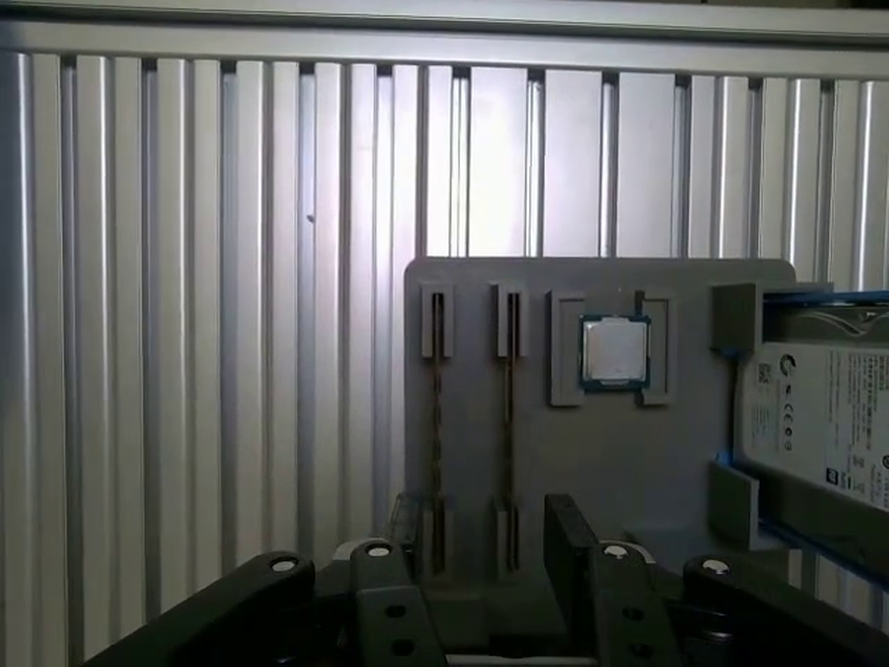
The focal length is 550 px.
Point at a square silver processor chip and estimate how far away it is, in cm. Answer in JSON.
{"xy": [616, 341], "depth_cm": 27.2}
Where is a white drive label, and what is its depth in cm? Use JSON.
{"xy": [813, 410], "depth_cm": 22.8}
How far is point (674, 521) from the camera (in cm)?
28.9
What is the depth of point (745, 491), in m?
0.26
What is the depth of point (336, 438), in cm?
28.8
